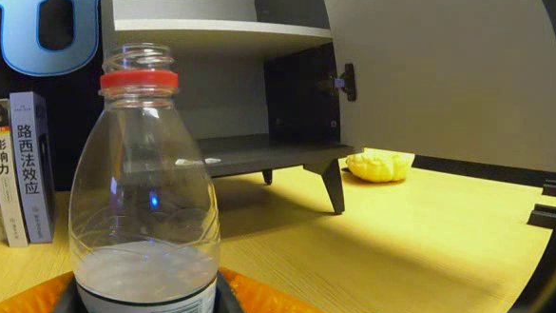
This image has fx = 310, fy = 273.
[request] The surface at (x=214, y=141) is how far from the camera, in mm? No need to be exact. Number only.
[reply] 561
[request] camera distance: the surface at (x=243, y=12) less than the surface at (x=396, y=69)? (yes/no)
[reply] no
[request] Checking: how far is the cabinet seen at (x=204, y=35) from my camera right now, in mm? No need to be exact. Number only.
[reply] 359
